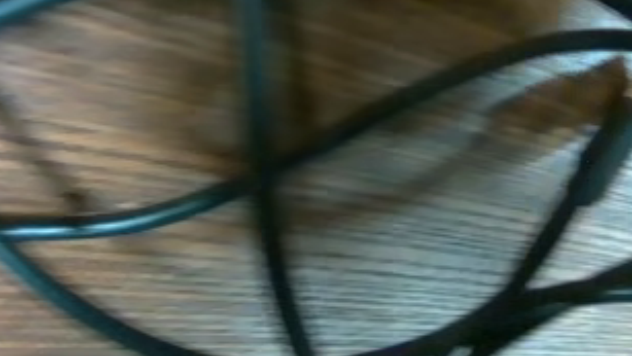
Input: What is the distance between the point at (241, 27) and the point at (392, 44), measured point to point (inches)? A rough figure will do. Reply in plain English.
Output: The point at (392, 44) lies at a distance from the point at (241, 27) of about 1 inch.
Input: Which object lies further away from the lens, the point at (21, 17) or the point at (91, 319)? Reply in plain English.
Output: As for the point at (21, 17) and the point at (91, 319), the farther away is the point at (91, 319).
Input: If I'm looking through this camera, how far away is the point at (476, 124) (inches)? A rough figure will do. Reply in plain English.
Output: Judging by eye, the point at (476, 124) is 5 inches from the camera.
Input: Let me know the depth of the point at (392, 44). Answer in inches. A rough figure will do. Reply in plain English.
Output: The photo places the point at (392, 44) at a depth of 4 inches.
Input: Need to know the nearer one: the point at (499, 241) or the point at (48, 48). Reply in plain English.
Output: When the point at (499, 241) and the point at (48, 48) are compared by distance to the camera, the closer is the point at (48, 48).
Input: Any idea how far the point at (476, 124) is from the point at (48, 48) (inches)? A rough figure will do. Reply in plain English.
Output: A string stretched from the point at (476, 124) to the point at (48, 48) would measure 3 inches.
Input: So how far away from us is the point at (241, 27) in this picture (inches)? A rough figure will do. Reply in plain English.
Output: Measured from the camera, the point at (241, 27) is 4 inches away.
